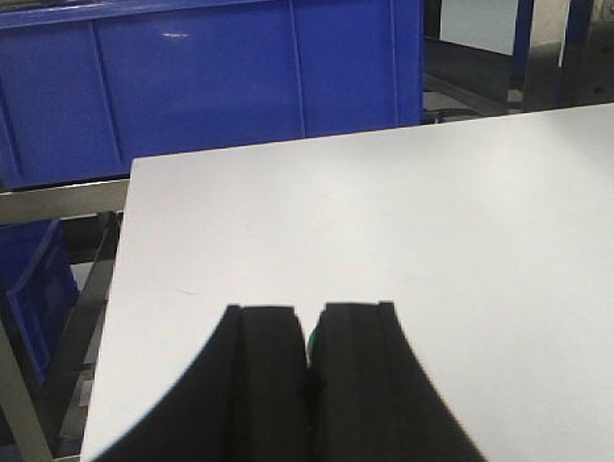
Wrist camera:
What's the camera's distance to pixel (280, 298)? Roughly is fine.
Roughly 41 cm.
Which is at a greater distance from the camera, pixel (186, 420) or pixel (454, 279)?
Pixel (454, 279).
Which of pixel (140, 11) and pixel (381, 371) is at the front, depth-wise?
Pixel (381, 371).
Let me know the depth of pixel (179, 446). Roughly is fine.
Roughly 8 cm.
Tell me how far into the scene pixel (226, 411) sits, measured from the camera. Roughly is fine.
Roughly 8 cm.
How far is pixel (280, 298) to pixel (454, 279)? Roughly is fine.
Roughly 11 cm.
